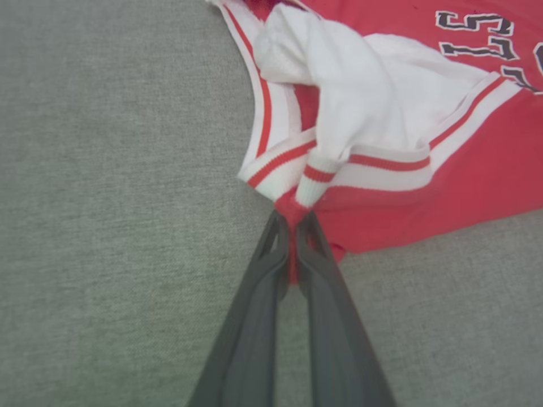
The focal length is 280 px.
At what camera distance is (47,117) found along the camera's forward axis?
0.148 meters

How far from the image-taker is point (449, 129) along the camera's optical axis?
0.431ft

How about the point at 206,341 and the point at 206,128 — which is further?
the point at 206,128

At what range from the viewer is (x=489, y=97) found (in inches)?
5.35

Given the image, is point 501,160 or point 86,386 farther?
point 501,160

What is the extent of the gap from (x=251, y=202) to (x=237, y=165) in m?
0.021

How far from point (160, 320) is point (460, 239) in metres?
0.142

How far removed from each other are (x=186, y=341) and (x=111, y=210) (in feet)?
0.214

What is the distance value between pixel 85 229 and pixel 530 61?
0.296 m

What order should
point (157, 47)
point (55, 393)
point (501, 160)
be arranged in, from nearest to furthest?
1. point (55, 393)
2. point (501, 160)
3. point (157, 47)

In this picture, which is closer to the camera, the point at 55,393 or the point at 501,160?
the point at 55,393

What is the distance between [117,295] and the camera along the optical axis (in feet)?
0.390

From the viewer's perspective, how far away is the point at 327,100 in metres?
0.090

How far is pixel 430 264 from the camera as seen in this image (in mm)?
124

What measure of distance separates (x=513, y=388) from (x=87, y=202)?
0.685 ft

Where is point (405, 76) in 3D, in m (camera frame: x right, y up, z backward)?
(0.072, 0.068, -0.138)

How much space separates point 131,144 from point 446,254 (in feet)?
0.534

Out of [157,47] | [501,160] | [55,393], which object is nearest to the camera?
[55,393]

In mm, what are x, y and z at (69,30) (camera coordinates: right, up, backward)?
(-122, 104, -173)

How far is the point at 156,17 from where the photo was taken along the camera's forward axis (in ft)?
0.584

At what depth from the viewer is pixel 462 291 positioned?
0.121 metres

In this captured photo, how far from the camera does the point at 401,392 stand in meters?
0.110

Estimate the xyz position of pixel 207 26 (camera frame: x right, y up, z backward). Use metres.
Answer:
(-0.040, 0.112, -0.175)
